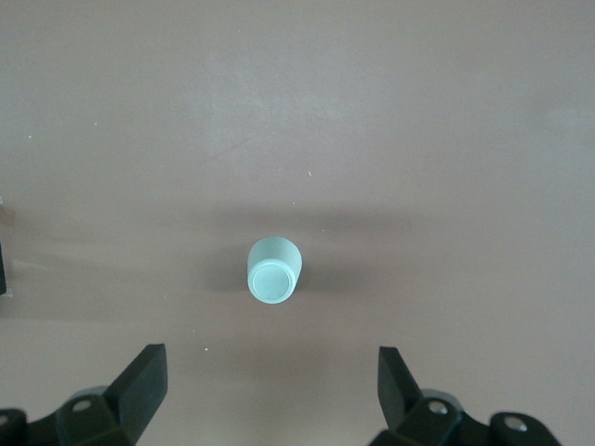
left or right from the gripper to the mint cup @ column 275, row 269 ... left
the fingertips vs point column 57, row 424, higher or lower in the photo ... higher
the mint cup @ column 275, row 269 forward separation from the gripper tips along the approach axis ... 25.8 cm
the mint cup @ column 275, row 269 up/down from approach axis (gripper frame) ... down: 2.3 cm
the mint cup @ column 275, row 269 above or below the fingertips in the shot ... above
